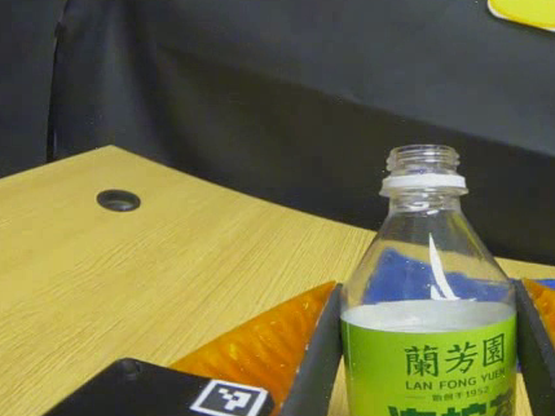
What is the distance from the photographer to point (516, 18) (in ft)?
1.140

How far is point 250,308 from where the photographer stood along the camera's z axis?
34.4 cm

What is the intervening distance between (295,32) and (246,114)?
0.437 feet

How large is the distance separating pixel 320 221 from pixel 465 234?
1.318 ft

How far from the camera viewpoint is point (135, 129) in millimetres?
630

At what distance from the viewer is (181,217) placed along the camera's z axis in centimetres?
47.7

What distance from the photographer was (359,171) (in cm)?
48.9

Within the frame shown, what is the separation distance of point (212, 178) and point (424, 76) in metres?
0.333

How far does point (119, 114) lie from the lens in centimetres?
63.1

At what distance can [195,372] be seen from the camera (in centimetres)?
10.4

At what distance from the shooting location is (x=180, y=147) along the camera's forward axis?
1.964 ft

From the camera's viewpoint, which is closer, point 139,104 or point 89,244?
point 89,244

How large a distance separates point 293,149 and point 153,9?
319 millimetres

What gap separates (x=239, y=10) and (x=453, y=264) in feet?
1.592

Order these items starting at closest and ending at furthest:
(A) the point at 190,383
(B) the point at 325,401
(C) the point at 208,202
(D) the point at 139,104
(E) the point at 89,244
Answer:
(A) the point at 190,383
(B) the point at 325,401
(E) the point at 89,244
(C) the point at 208,202
(D) the point at 139,104

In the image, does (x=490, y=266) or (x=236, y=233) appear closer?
(x=490, y=266)

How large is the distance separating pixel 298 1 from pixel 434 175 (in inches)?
16.48

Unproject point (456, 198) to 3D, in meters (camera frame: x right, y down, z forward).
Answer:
(0.061, -0.003, 0.132)

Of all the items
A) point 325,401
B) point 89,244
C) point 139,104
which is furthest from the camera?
point 139,104

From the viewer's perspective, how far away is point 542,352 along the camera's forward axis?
0.294ft

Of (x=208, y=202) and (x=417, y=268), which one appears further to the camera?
(x=208, y=202)

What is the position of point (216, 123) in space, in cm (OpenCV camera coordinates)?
(-8.6, -12.4, 55.0)

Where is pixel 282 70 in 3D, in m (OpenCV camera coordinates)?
(0.000, -0.187, 0.479)
